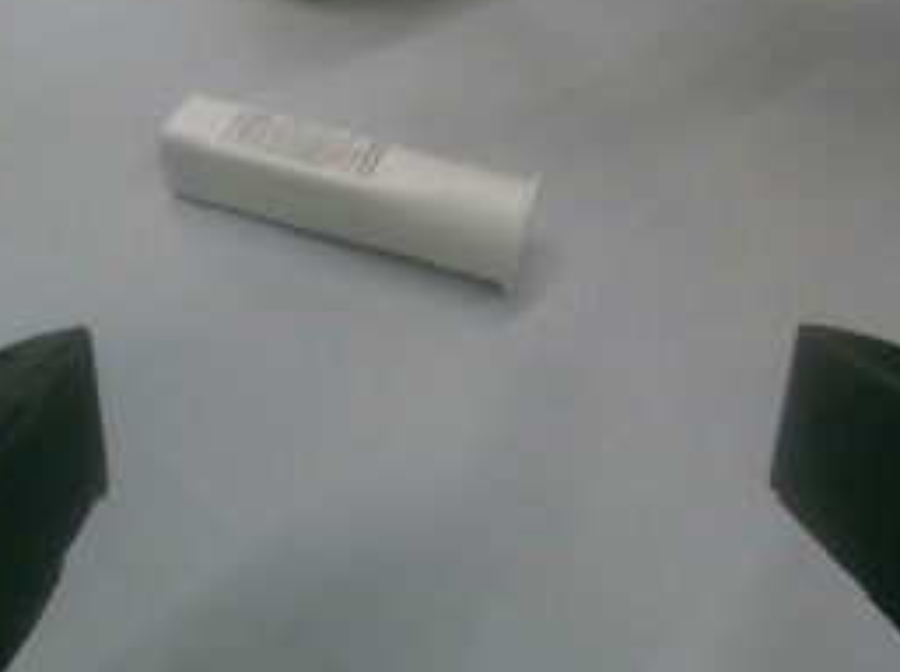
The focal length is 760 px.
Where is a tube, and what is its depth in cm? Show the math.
Location: (348, 187)
Endpoints: (157, 141), (524, 235)
Size in the image = √((524 - 157)² + (235 - 141)²) = 379 px
True size ≈ 8.9 cm
Distance from the camera = focal length · true size / size in the image = 760 · 8.9 / 379 = 17.8 cm
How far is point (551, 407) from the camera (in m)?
0.16
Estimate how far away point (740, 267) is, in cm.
19.0
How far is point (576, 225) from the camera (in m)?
0.20
